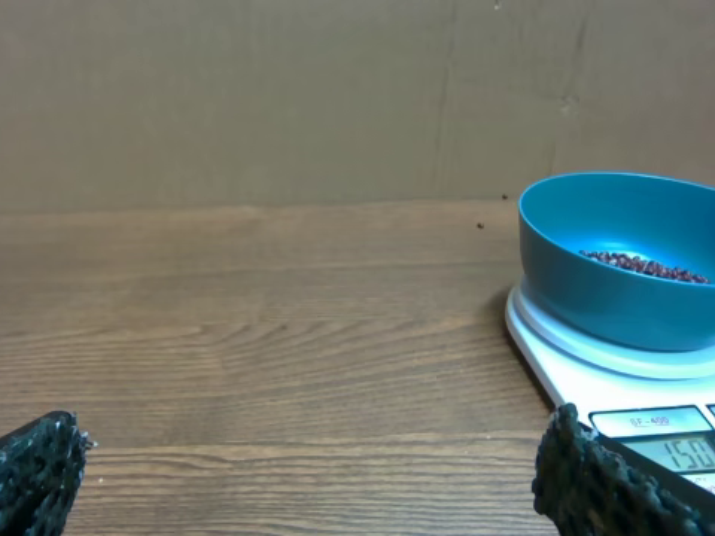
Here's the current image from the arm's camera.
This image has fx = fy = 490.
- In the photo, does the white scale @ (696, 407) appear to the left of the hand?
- nope
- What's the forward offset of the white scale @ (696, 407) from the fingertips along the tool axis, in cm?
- about 15.0 cm
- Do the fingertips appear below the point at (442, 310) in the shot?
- yep
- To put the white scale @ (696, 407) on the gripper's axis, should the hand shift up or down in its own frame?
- down
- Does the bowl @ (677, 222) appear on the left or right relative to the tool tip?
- right
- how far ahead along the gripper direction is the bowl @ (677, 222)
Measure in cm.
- about 28.3 cm
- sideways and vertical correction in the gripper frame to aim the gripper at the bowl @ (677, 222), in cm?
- 28.0 cm right, 6.0 cm down
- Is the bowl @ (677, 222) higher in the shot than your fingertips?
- yep
